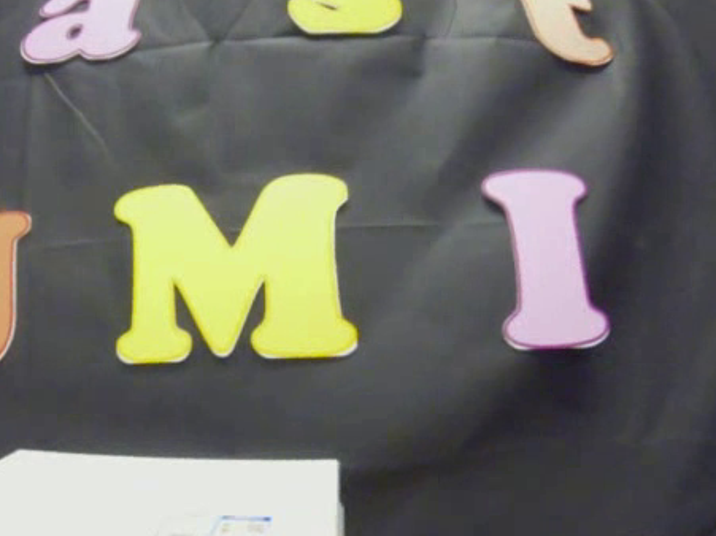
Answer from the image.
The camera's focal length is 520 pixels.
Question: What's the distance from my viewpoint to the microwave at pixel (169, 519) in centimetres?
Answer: Its depth is about 36.6cm.

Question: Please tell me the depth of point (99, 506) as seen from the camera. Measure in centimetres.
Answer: Roughly 37.9cm.

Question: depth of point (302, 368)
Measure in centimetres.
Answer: Somewhere near 70.7cm.

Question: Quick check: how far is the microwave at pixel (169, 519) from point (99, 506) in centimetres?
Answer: It comes to 8.0cm.

